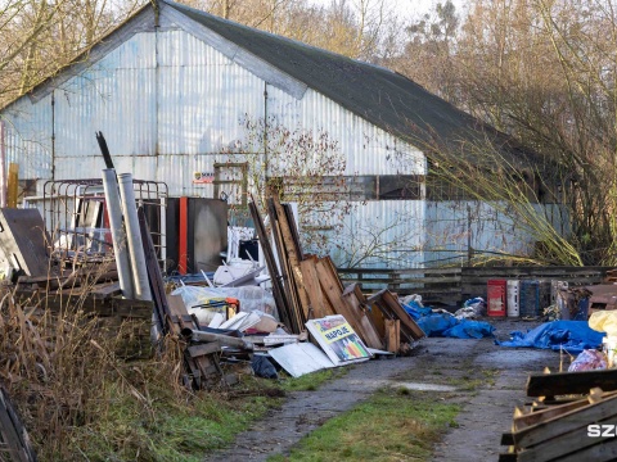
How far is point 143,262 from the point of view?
10.6 meters

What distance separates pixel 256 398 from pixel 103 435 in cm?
304

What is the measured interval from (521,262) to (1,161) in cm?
1255

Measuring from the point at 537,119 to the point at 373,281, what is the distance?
207 inches

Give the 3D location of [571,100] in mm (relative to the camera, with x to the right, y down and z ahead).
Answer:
(5701, -2830, 21148)

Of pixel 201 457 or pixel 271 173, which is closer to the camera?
pixel 201 457

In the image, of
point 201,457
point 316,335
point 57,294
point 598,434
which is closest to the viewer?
point 598,434

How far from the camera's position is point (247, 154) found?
23.6 metres

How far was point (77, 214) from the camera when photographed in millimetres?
17801

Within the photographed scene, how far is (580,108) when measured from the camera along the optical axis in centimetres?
2145

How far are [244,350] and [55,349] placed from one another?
451cm

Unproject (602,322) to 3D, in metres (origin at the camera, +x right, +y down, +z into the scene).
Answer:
(2.88, 0.90, 9.56)

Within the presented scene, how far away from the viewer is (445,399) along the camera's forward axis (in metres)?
11.0

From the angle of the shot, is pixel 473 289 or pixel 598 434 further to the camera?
pixel 473 289

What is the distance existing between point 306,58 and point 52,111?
8311mm

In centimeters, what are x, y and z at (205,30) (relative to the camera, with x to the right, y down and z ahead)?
(-256, -498, 2408)

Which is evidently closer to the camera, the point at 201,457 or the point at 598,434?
the point at 598,434

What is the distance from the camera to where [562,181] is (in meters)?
21.5

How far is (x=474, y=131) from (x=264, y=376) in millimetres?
17039

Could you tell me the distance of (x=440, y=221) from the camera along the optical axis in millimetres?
22880

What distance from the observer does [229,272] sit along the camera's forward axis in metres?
17.0

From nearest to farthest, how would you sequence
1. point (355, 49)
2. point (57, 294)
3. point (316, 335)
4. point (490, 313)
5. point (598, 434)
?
point (598, 434)
point (57, 294)
point (316, 335)
point (490, 313)
point (355, 49)

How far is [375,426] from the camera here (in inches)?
367
